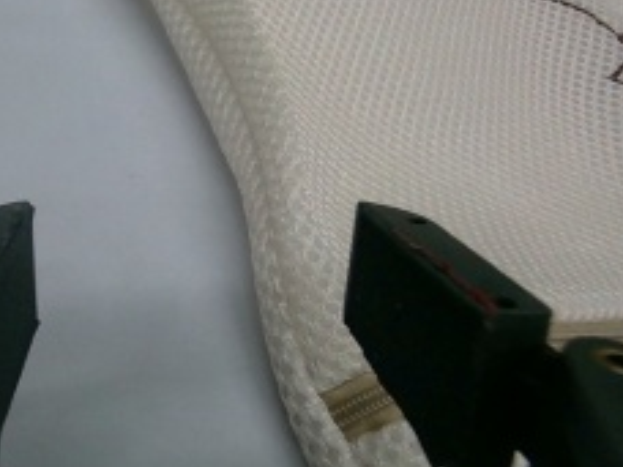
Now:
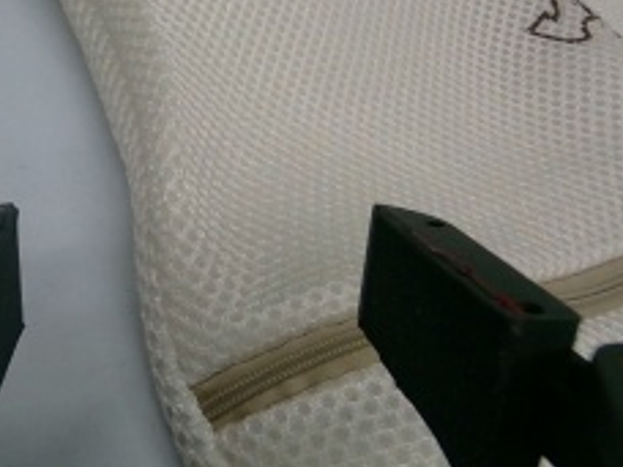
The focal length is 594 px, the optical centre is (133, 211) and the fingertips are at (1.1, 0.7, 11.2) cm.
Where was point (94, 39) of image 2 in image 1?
[200, 59]
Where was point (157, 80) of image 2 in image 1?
[273, 95]
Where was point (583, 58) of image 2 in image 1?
out of view
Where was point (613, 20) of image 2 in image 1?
out of view
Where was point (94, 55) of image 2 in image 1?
[199, 74]
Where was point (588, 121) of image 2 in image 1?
out of view
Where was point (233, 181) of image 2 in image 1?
[342, 199]
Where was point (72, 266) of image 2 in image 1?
[185, 269]
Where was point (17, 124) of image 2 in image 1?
[127, 135]
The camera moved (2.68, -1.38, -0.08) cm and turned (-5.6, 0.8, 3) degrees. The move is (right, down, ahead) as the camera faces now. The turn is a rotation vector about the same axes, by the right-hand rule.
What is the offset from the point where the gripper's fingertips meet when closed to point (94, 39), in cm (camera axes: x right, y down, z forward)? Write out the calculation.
Same point in image 1: (200, 59)
Lens distortion: small
Corrected for the turn = (200, 59) rotated by (5.6, -0.8, -3) degrees = (184, -8)
Parallax in x = 184 - 94 = 90 px
Pixels from centre = 184 - 133 = 51 px
Depth = (focal length * move right - pixels from centre * move ahead) / parallax = (594 * 2.68 - 51 * (-0.08)) / 90 = (1591.92 - (-4.08)) / 90 = 1596 / 90 = 17.7 cm
Right of the camera = (x - centre x) * depth / focal length = (94 - 133) * 17.7 / 594 = -1.2 cm
Down from the camera = (y - centre y) * depth / focal length = (39 - 211) * 17.7 / 594 = -5.1 cm
From the fingertips = (right, down, depth) - fingertips = (-1.2, -5.1, 17.7) - (1.1, 0.7, 11.2) = (-2.3, -5.8, 6.5) cm
Is that point where the fingertips would close? no
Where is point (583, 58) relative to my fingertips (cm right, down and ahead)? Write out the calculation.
Same point in image 1: out of view, so can't triangulate
Depth ≈ 20.5 cm
Right of the camera ≈ 15.7 cm
Down from the camera ≈ -5.4 cm
From the fingertips = (right, down, depth) - fingertips = (15.7, -5.4, 20.5) - (1.1, 0.7, 11.2) = (14.6, -6.1, 9.3) cm
Is that point where the fingertips would close? no
